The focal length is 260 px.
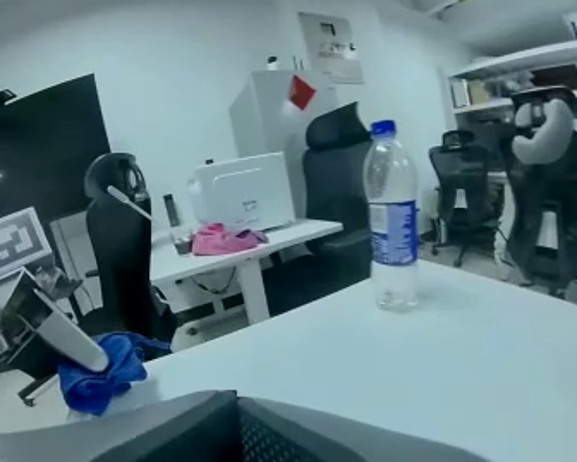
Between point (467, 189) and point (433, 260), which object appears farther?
point (433, 260)

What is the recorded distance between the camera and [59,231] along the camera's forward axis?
1.244 metres

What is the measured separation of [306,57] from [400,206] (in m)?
1.936

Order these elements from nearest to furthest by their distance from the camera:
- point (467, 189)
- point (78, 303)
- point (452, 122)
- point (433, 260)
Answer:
point (78, 303), point (467, 189), point (433, 260), point (452, 122)

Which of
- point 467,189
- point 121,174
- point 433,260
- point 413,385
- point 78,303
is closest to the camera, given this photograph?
point 413,385

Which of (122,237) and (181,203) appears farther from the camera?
(181,203)

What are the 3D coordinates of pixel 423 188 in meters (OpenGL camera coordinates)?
(1.394, 0.458, -2.611)

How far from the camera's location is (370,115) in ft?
6.861

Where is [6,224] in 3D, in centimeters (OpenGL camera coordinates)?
(-27.4, 1.7, -16.6)

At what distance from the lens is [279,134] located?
1.375 m

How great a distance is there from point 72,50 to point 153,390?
2062 millimetres

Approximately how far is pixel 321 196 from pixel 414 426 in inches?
46.77

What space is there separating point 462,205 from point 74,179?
2814 millimetres

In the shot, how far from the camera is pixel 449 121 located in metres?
2.767

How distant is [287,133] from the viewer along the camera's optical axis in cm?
139.4

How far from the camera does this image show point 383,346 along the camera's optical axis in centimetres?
26.8

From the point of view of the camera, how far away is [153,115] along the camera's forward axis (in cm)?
147.4

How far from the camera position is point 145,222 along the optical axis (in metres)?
0.825

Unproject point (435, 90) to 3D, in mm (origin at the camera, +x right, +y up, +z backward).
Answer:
(1661, 1577, -2644)

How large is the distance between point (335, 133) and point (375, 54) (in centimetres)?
154.1

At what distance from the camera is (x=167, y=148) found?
1.538 metres

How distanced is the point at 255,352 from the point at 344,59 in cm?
227.6

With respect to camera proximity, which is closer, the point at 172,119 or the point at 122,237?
the point at 122,237
